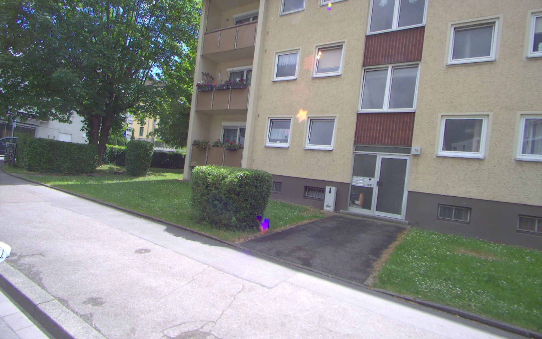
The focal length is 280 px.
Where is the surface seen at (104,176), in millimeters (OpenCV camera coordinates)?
(-7760, -14, 12890)

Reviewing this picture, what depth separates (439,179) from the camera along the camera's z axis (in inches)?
342

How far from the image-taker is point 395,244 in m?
6.22

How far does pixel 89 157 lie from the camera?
13.6 metres

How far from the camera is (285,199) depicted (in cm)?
1149

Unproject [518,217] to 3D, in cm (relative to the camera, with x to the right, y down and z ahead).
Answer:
(678, 107, 765)

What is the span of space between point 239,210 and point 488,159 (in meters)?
7.40

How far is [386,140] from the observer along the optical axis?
961 centimetres

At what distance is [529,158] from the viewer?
7.64 meters

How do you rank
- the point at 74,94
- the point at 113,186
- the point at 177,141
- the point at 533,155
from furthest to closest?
1. the point at 177,141
2. the point at 74,94
3. the point at 113,186
4. the point at 533,155

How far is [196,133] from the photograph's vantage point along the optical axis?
14575mm

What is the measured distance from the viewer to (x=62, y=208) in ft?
20.8

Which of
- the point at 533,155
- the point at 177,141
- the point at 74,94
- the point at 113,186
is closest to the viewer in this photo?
the point at 533,155

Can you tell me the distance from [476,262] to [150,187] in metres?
10.0

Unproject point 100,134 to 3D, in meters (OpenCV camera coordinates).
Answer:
(-10.19, -2.43, 16.53)

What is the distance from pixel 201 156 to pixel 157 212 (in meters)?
7.44

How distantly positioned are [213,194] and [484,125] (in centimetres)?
807

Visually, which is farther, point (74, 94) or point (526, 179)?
point (74, 94)

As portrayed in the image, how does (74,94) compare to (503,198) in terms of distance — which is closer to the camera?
(503,198)

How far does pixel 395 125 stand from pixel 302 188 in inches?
158

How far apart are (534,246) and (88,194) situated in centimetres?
1248

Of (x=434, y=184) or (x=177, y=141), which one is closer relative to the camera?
(x=434, y=184)

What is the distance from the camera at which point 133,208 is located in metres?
6.86
